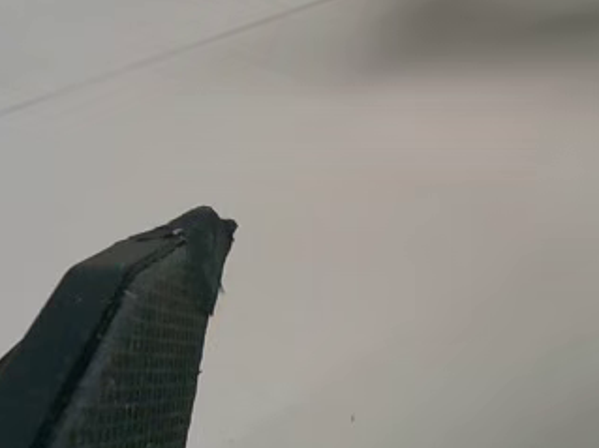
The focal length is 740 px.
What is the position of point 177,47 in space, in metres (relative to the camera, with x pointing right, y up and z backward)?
(-0.050, 0.074, -0.316)

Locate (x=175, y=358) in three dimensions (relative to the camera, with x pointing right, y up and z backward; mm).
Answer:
(-14, -16, -91)

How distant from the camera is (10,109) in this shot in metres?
0.305

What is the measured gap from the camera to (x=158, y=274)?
0.280 feet

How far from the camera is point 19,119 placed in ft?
0.985

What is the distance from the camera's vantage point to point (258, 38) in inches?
12.35

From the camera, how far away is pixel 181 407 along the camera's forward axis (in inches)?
3.66

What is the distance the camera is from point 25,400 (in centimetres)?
6.7

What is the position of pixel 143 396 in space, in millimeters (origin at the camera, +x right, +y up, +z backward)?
(-16, -18, -80)

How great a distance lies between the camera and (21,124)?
0.298 m

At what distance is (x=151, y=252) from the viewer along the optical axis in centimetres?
8.7

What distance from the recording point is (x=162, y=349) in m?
0.086
